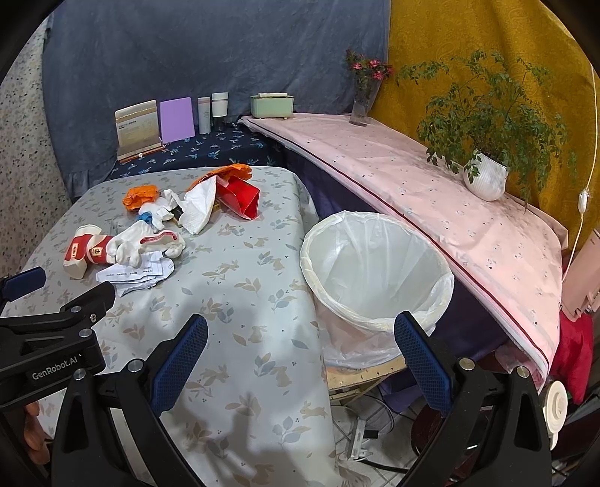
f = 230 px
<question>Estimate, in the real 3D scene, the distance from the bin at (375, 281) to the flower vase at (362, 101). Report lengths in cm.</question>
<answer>Approximately 100.9 centimetres.</answer>
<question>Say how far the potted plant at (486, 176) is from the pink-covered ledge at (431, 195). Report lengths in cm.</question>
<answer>Approximately 24.6 centimetres.</answer>
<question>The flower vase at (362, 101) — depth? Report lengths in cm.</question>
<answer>Approximately 101.0 centimetres.</answer>
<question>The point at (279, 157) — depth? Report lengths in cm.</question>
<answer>Approximately 93.1 centimetres.</answer>
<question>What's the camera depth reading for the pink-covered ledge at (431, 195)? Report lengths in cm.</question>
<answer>Approximately 50.7 centimetres.</answer>
